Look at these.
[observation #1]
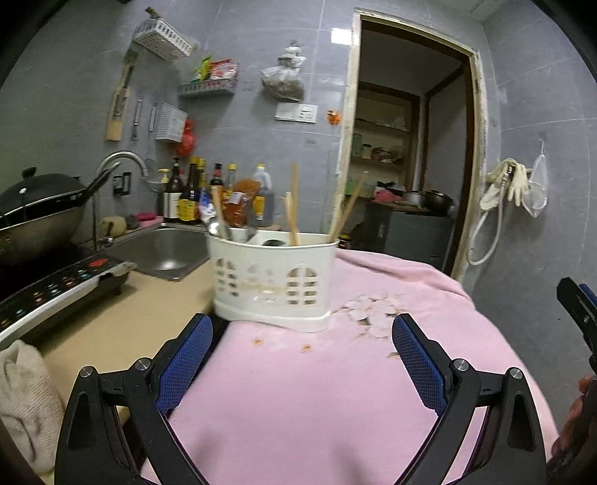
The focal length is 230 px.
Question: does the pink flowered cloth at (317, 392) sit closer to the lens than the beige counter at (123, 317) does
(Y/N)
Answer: Y.

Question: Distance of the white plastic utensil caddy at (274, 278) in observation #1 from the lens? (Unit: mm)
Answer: 289 mm.

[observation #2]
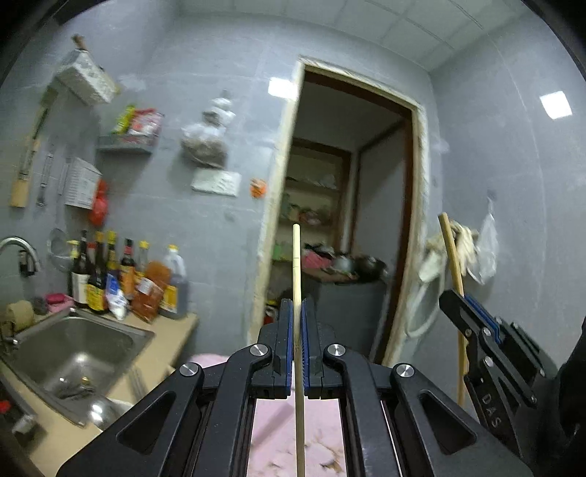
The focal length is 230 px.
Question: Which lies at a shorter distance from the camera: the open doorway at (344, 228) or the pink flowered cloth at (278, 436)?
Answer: The pink flowered cloth.

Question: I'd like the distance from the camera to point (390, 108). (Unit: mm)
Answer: 1040 mm.

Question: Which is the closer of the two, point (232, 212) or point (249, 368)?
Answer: Point (249, 368).

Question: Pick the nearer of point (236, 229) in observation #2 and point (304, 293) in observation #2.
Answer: Point (236, 229) in observation #2.

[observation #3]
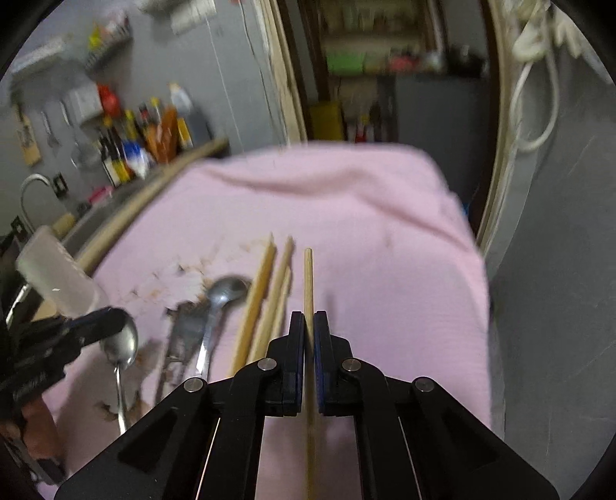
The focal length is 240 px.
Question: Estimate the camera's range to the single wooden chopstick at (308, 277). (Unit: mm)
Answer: 145 mm.

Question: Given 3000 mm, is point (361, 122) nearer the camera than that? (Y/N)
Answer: Y.

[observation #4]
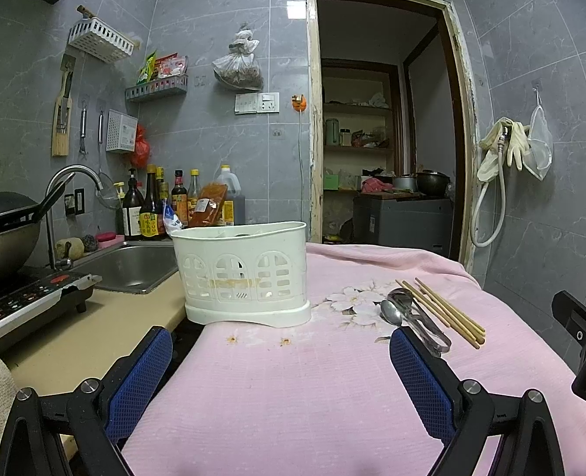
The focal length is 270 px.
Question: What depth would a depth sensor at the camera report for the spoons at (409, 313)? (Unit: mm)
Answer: 358 mm.

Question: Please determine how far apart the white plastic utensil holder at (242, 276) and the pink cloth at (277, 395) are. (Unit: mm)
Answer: 156 mm.

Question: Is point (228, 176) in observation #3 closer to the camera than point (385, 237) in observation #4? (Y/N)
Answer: Y.

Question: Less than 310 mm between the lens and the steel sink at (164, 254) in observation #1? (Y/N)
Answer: N.

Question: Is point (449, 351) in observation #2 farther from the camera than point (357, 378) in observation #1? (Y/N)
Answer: Y.

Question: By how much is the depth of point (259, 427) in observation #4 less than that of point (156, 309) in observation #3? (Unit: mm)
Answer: 27 mm.

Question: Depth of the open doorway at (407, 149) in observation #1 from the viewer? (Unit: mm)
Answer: 1957 mm.

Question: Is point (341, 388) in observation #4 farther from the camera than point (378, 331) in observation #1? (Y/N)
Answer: N.

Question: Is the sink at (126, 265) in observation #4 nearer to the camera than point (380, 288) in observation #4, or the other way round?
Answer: Point (380, 288) in observation #4.

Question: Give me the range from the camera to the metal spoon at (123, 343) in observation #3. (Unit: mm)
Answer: 123 mm.

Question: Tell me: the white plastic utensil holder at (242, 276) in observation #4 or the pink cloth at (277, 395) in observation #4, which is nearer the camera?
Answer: The pink cloth.

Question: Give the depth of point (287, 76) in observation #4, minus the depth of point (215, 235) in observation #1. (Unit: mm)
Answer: 617 mm.

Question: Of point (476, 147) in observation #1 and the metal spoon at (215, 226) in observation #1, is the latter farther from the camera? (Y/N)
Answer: N.

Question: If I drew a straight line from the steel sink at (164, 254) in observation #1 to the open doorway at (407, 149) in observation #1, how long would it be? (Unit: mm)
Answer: 2243 mm.

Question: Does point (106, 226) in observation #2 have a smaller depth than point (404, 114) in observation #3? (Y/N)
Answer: Y.

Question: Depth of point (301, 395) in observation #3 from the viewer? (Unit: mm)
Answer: 70 mm.

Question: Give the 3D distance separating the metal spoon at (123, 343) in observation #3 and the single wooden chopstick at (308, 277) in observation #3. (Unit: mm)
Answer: 143 mm.

